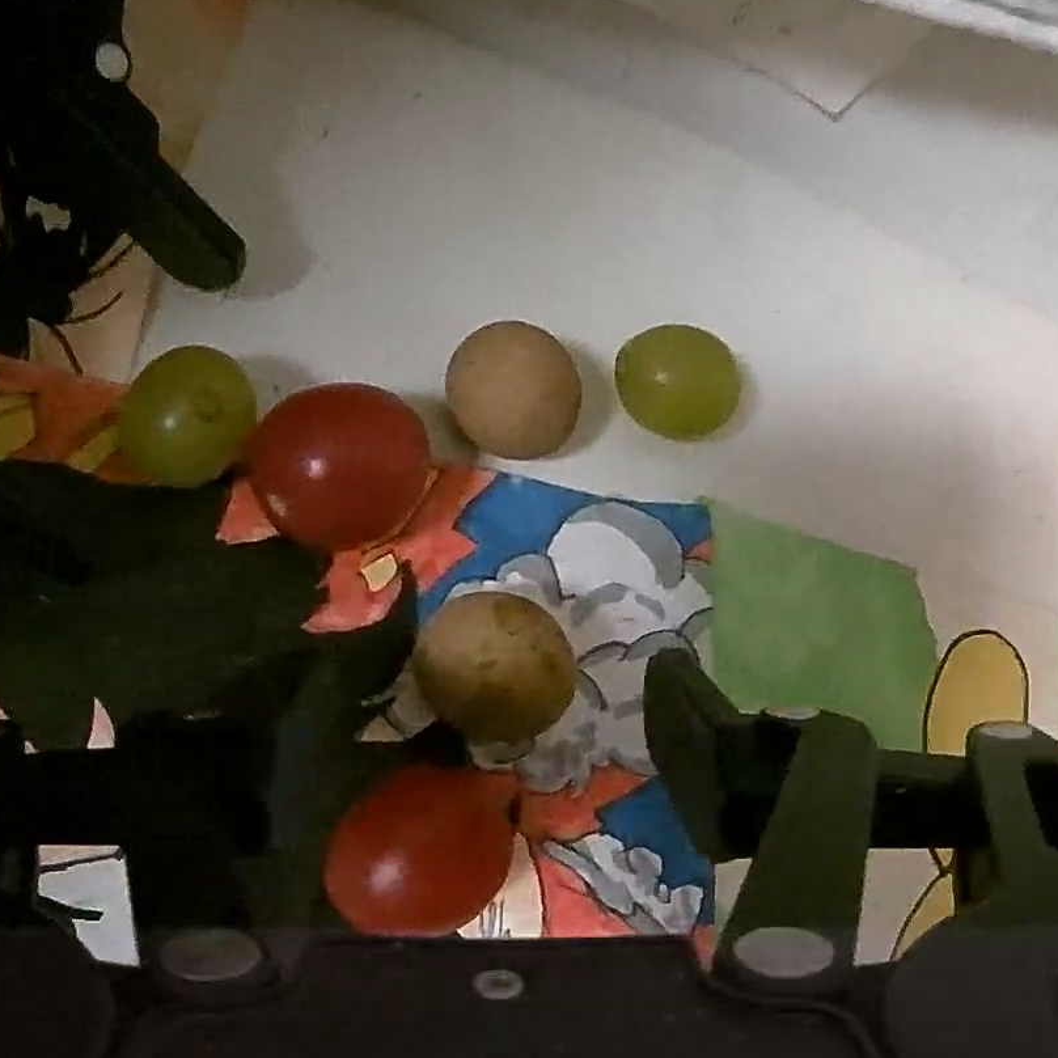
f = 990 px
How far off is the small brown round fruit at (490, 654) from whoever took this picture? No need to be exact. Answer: About 0.16 m
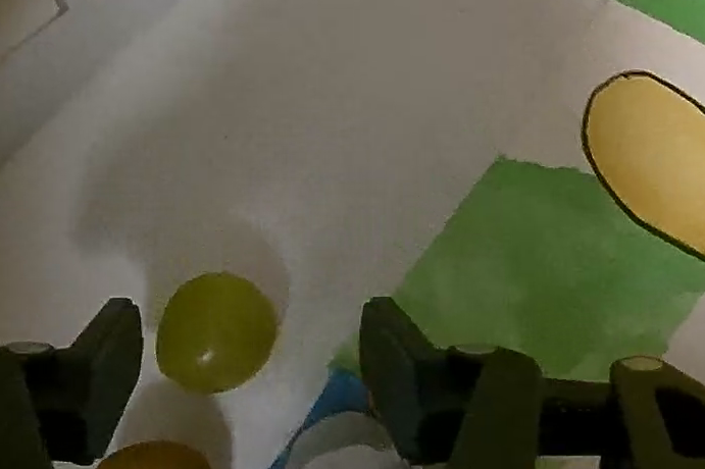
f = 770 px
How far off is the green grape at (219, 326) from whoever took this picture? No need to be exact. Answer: About 0.16 m
